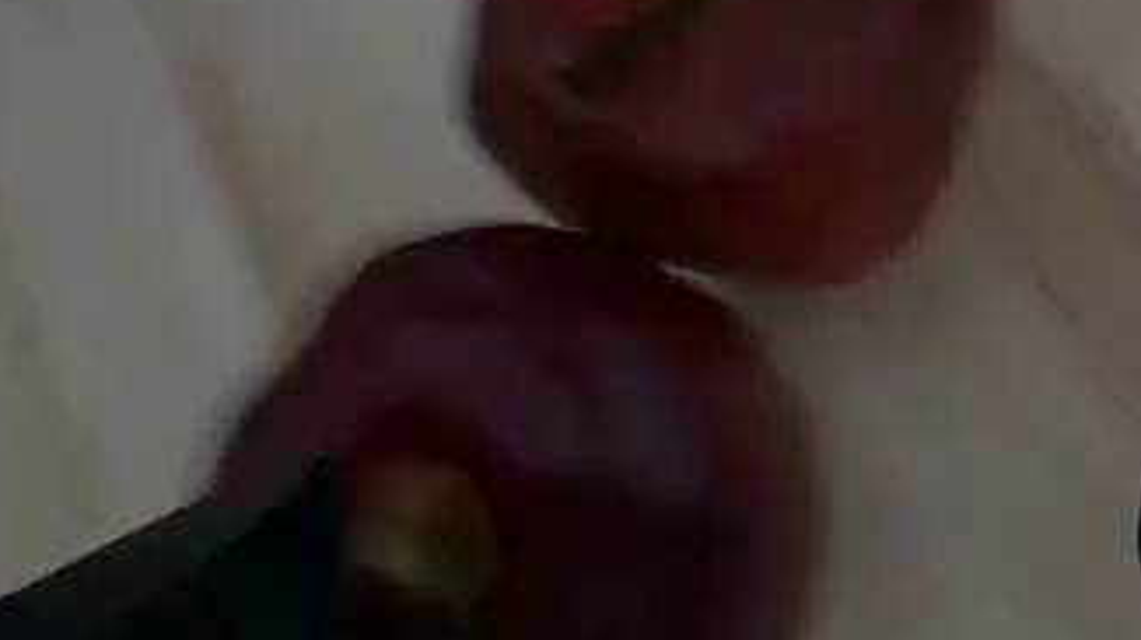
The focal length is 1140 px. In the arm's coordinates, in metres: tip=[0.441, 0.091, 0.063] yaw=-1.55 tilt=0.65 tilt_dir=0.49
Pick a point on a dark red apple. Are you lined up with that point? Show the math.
Dark red apple: at (540, 400)
Spot straight below the gripper: (785, 503)
Gap right in the image ≈ -0.022 m
Gap up in the image ≈ 0.010 m
Image right, in the arm's axes = (cos(yaw), sin(yaw)) = (cos(-1.55), sin(-1.55)) = (0.021, -1.000)
Image up, in the arm's axes = (-sin(yaw), cos(yaw)) = (1.000, 0.021)
Move = gap right * image right + gap up * image up = -0.022 * (0.021, -1.000) + 0.010 * (1.000, 0.021) = (0.010, 0.022) m
New position = tip + move = (0.441, 0.091) + (0.010, 0.022) = (0.451, 0.113) m
Length of the move = sqrt(0.010^2 + 0.022^2) = 0.024 m
Lined up (within 0.02 m)? 0.024 >= 0.02, so no
